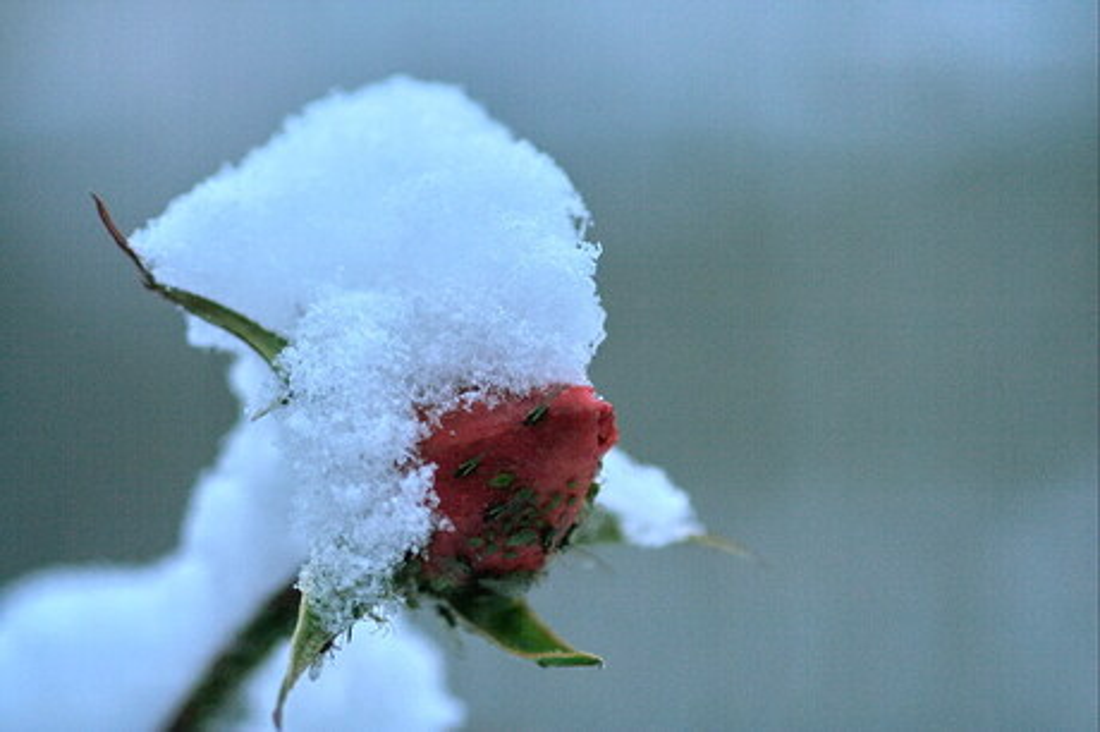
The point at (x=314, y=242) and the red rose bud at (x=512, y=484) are 1.5 inches apart.
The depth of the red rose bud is 6.4 inches.
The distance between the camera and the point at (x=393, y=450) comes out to 6.3 inches.
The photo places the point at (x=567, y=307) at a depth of 6.3 inches.
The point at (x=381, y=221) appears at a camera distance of 6.9 inches.
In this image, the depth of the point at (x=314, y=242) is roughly 7.2 inches.
